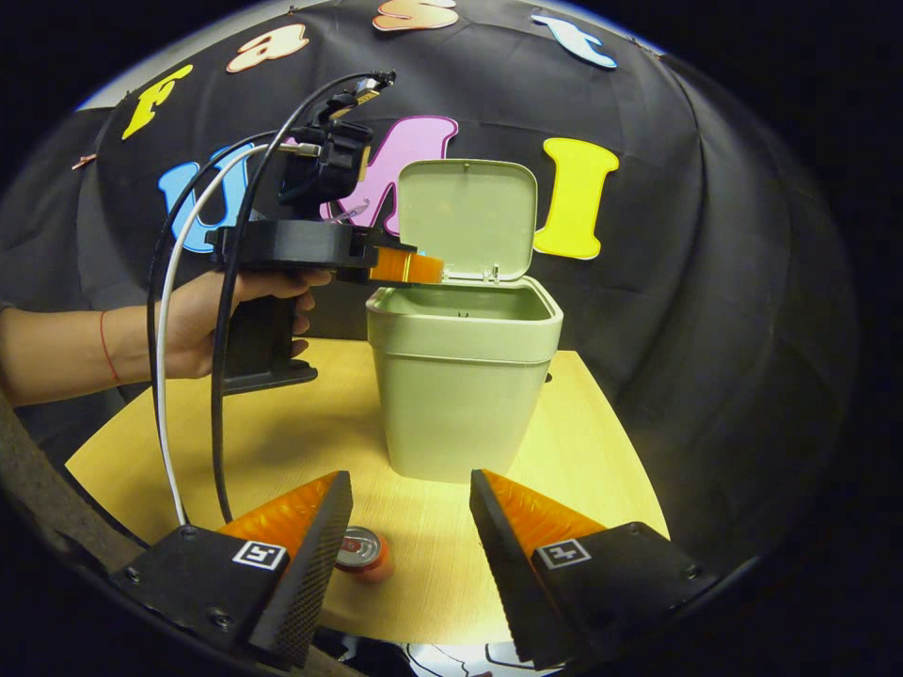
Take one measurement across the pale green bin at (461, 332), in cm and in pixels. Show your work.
Real size: about 17.8 cm
Edges: (367, 320), (562, 320)
Size in the image = 562 - 367 = 195 px
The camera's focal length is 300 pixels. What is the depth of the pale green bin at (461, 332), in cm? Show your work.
Distance = focal length * real size / size in the image = 300 * 17.8 / 195 = 27.4 cm
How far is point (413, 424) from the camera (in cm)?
32.8
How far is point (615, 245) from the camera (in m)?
0.51
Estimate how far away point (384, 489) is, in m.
0.37
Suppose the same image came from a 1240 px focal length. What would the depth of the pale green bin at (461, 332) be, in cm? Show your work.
Distance = focal length * real size / size in the image = 1240 * 17.8 / 195 = 113.2 cm
